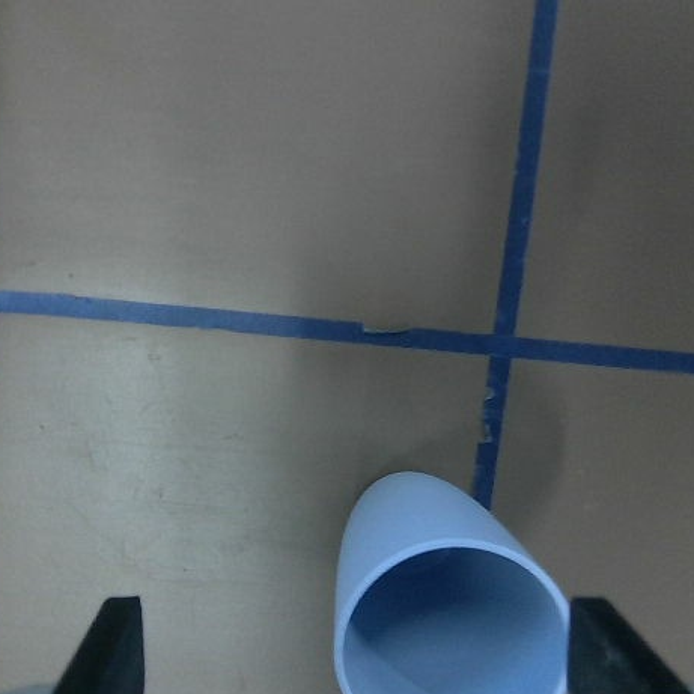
10 in forward along the gripper axis — would that still leave it short of the cup at (452,616)? (Y/N) N
For alignment with the cup at (452,616), how should the TCP move across and up or down in its own frame? Use inches. That's 2.1 in to the right and 2.6 in down.
